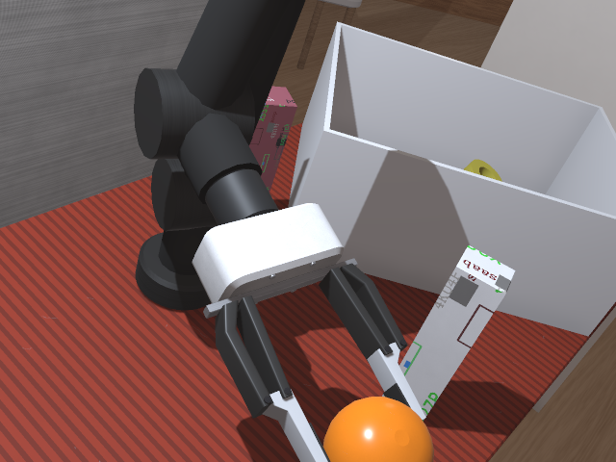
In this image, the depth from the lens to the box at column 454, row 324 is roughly 63.3 centimetres.
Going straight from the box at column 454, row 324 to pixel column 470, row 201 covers 20.0 centimetres.
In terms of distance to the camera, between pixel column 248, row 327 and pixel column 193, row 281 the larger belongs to pixel column 193, row 281.
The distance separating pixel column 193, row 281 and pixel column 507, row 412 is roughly 35.5 centimetres.
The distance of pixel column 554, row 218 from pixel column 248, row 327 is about 44.9 centimetres.
